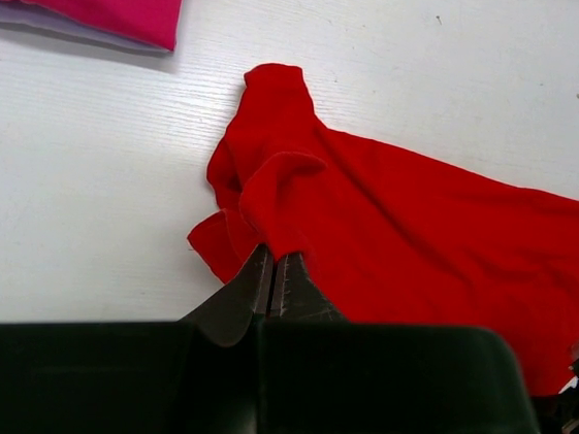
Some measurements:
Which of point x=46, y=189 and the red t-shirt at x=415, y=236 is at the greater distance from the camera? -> the red t-shirt at x=415, y=236
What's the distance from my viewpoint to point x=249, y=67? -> 38.8 cm
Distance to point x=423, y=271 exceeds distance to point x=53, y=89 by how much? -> 7.3 cm
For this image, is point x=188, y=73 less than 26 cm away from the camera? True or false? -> false
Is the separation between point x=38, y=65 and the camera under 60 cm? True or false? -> true
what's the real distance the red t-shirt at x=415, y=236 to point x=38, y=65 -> 38.5 cm
